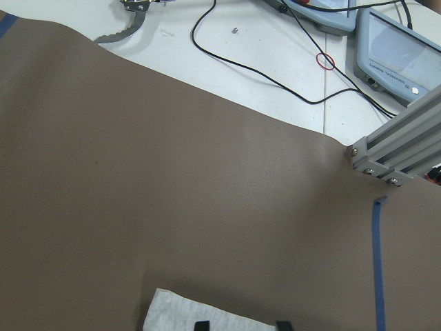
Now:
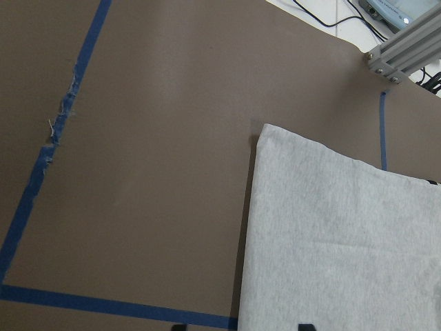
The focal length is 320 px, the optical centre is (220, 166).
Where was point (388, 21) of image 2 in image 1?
[392, 92]
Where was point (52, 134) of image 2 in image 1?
out of view
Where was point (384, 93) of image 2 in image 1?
[378, 202]
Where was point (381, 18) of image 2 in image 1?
[383, 89]
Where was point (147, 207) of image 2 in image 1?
out of view
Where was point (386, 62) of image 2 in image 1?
[377, 161]
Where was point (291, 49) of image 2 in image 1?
[231, 152]
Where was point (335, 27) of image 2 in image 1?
[324, 104]
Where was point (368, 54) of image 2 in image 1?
[352, 148]
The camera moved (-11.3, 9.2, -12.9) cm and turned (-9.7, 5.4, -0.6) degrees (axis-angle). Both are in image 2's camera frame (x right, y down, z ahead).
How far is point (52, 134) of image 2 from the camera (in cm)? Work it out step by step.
Same point in image 1: out of view, so can't triangulate
Depth ≈ 27.2 cm
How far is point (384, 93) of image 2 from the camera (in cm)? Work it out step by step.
Same point in image 1: (378, 202)
Lens distortion: small
With the camera's turn undone = (378, 202) rotated by (9.7, -5.4, 0.6) degrees = (341, 149)
Parallax in y = 149 - 93 = 56 px
Pixels from centre = 149 - 166 = -17 px
Depth = (focal length · move down - pixels from centre · move ahead) / parallax = (320 · 9.2 - (-17) · (-12.9)) / 56 = (2944 - 219.3) / 56 = 2724.7 / 56 = 48.7 cm
